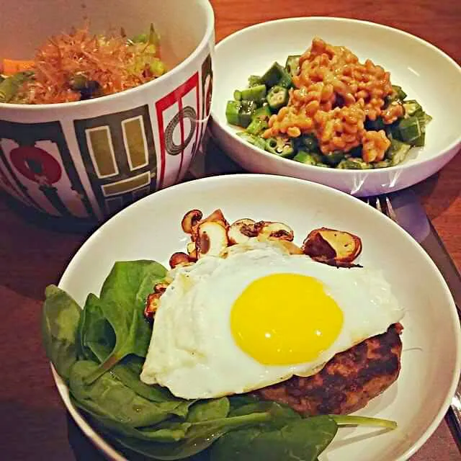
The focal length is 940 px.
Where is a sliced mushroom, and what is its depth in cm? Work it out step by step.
Location: (332, 246)
Opposite edges: (302, 243), (361, 251)
Span in the image = sqrt((361 - 302)**2 + (251 - 243)**2) = 60 px
Physical span ~ 3.1 cm
Depth = focal length * physical span / span in the image = 940 * 3.1 / 60 = 48.6 cm
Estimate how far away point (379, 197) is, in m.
0.561
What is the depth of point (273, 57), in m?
0.685
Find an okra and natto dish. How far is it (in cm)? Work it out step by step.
Location: (329, 111)
Opposite edges: (228, 101), (427, 124)
Span in the image = sqrt((427 - 228)**2 + (124 - 101)**2) = 200 px
Physical span ~ 12.8 cm
Depth = focal length * physical span / span in the image = 940 * 12.8 / 200 = 60.2 cm
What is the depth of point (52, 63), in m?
0.507
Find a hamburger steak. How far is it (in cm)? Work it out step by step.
Location: (343, 378)
Opposite edges: (260, 397), (401, 351)
Span in the image = sqrt((401 - 260)**2 + (397 - 351)**2) = 148 px
Physical span ~ 6.9 cm
Depth = focal length * physical span / span in the image = 940 * 6.9 / 148 = 43.8 cm
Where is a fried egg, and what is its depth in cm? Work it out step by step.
Location: (259, 320)
Opposite edges: (149, 346), (391, 290)
Span in the image = sqrt((391 - 149)**2 + (346 - 290)**2) = 248 px
Physical span ~ 11.9 cm
Depth = focal length * physical span / span in the image = 940 * 11.9 / 248 = 45.1 cm
